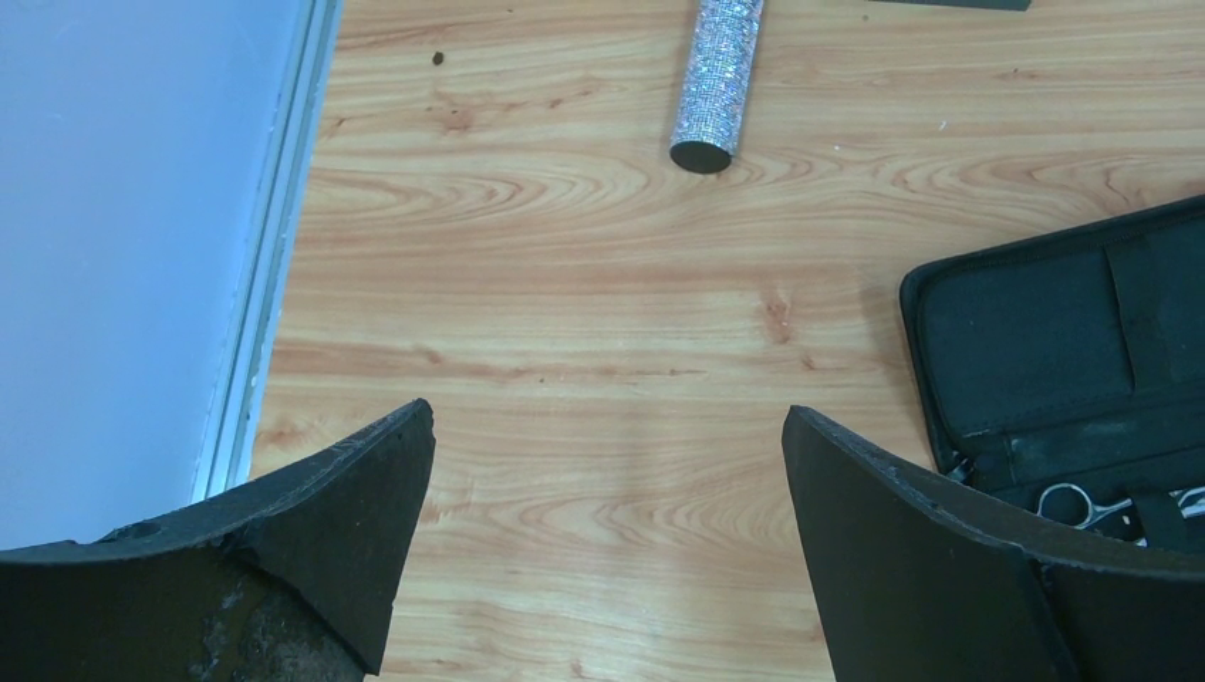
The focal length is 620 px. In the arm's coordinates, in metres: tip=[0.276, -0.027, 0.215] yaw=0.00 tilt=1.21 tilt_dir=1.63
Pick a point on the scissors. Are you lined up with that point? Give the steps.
Scissors: at (1056, 489)
Spot straight below the gripper: (667, 491)
Offset right in the picture ≈ 0.193 m
Offset up in the picture ≈ -0.002 m
Picture right, in the arm's axes = (cos(yaw), sin(yaw)) = (cos(0.00), sin(0.00)) = (1.000, 0.000)
Picture up, in the arm's axes = (-sin(yaw), cos(yaw)) = (0.000, 1.000)
Move = offset right × picture right + offset up × picture up = 0.193 × (1.000, 0.000) + (-0.002) × (0.000, 1.000) = (0.193, -0.002) m
New position = tip + move = (0.276, -0.027) + (0.193, -0.002) = (0.469, -0.029) m
Length of the move = √(0.193² + (-0.002)²) = 0.193 m
Lined up (within 0.02 m)? 0.193 ≥ 0.02, so no
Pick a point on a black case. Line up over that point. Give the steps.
Black case: at (1056, 318)
Spot straight below the gripper: (667, 491)
Offset right in the picture ≈ 0.200 m
Offset up in the picture ≈ 0.081 m
Picture right, in the arm's axes = (cos(yaw), sin(yaw)) = (cos(0.00), sin(0.00)) = (1.000, 0.000)
Picture up, in the arm's axes = (-sin(yaw), cos(yaw)) = (0.000, 1.000)
Move = offset right × picture right + offset up × picture up = 0.200 × (1.000, 0.000) + 0.081 × (0.000, 1.000) = (0.200, 0.081) m
New position = tip + move = (0.276, -0.027) + (0.200, 0.081) = (0.476, 0.054) m
Length of the move = √(0.200² + 0.081²) = 0.216 m
Already lined up (within 0.02 m)? 0.216 ≥ 0.02, so no
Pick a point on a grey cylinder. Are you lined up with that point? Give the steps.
Grey cylinder: at (705, 141)
Spot straight below the gripper: (667, 491)
Offset right in the picture ≈ 0.029 m
Offset up in the picture ≈ 0.194 m
Picture right, in the arm's axes = (cos(yaw), sin(yaw)) = (cos(0.00), sin(0.00)) = (1.000, 0.000)
Picture up, in the arm's axes = (-sin(yaw), cos(yaw)) = (0.000, 1.000)
Move = offset right × picture right + offset up × picture up = 0.029 × (1.000, 0.000) + 0.194 × (0.000, 1.000) = (0.029, 0.194) m
New position = tip + move = (0.276, -0.027) + (0.029, 0.194) = (0.305, 0.167) m
Length of the move = √(0.029² + 0.194²) = 0.196 m
Lined up (within 0.02 m)? 0.196 ≥ 0.02, so no
